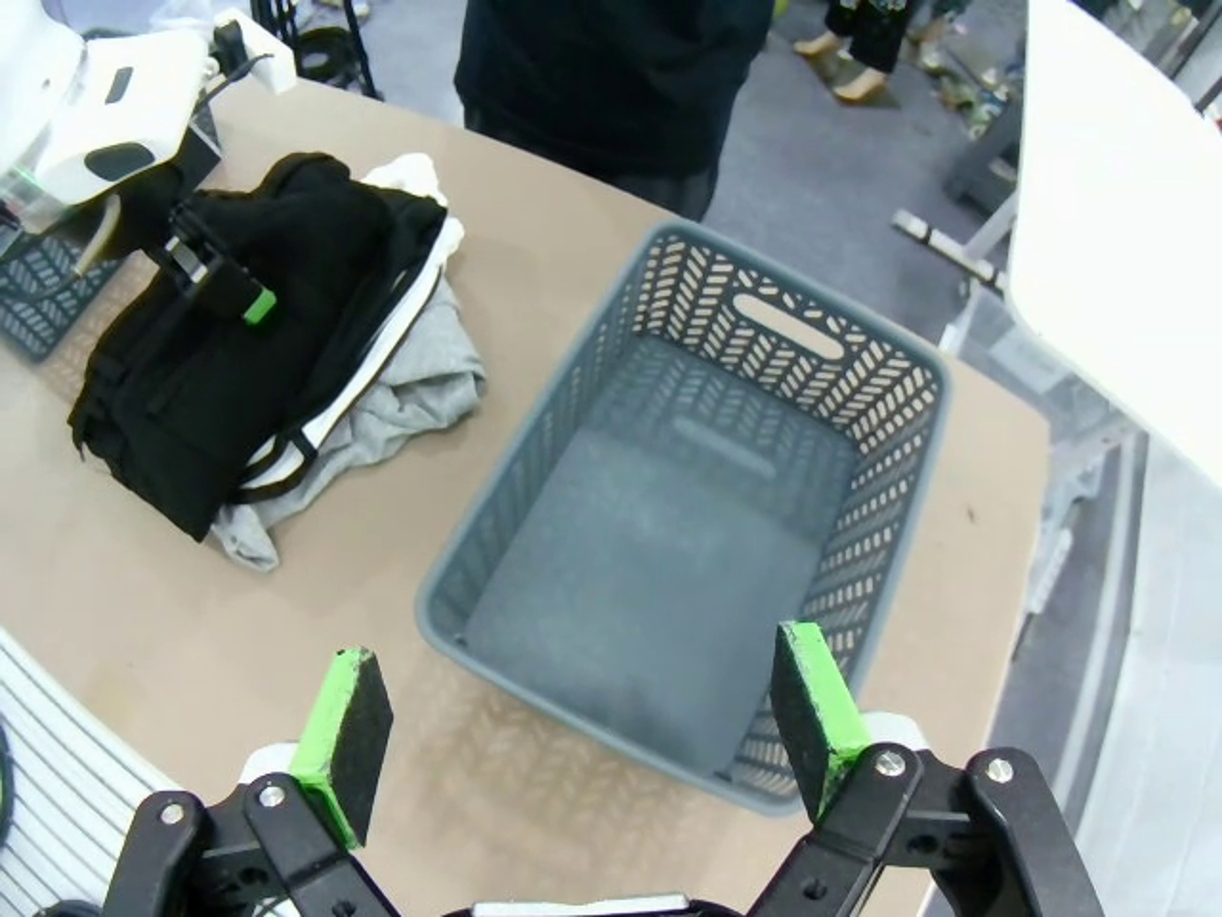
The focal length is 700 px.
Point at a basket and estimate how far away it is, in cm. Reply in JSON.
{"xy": [711, 482], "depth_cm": 49.8}
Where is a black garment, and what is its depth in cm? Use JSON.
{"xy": [617, 86], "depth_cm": 63.1}
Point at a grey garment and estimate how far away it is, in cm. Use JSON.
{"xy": [430, 383], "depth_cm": 46.8}
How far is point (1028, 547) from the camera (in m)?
0.524
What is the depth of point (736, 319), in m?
0.479
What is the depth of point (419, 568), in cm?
45.4
